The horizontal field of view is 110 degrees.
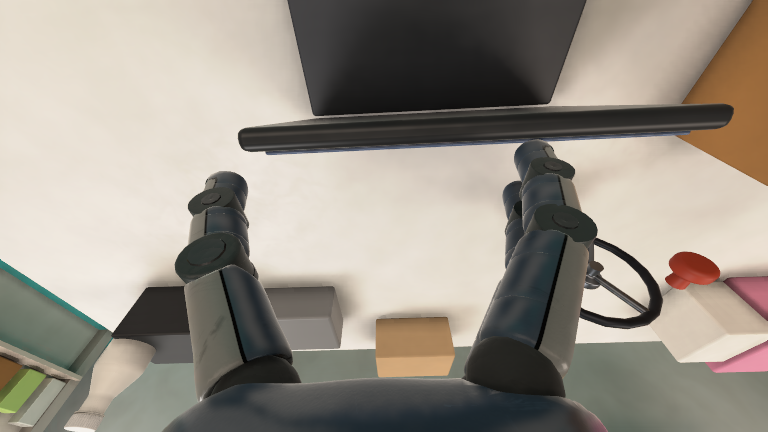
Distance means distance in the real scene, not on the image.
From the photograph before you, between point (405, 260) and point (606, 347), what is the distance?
2.90m

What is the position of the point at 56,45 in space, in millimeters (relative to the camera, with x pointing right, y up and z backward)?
(-321, 167, -264)

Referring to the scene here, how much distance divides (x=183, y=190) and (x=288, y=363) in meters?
0.42

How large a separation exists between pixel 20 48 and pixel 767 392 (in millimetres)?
4111

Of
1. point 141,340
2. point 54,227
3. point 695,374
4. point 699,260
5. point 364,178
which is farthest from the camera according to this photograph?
point 695,374

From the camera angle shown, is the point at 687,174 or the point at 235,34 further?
the point at 687,174

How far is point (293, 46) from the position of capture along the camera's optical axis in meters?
0.27

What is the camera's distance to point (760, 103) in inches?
9.62

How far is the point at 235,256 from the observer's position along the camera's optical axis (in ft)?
0.25

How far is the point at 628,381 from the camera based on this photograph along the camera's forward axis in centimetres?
218.3

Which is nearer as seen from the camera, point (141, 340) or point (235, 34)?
point (235, 34)

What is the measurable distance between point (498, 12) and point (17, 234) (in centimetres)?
75.1

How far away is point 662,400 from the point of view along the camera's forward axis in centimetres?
208.1

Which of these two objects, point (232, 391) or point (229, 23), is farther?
point (229, 23)

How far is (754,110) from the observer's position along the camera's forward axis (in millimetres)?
248

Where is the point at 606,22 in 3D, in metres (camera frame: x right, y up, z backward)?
(0.213, 0.185, -0.258)

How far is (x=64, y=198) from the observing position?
1.276 ft

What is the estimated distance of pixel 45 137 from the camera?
0.33m

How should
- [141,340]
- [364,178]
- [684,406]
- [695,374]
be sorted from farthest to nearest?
1. [695,374]
2. [684,406]
3. [141,340]
4. [364,178]

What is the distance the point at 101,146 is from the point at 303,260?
0.31 metres

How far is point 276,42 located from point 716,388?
364.3 centimetres

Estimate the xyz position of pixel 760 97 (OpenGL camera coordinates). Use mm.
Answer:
(341, 107, -244)

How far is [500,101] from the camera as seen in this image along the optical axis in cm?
28.9
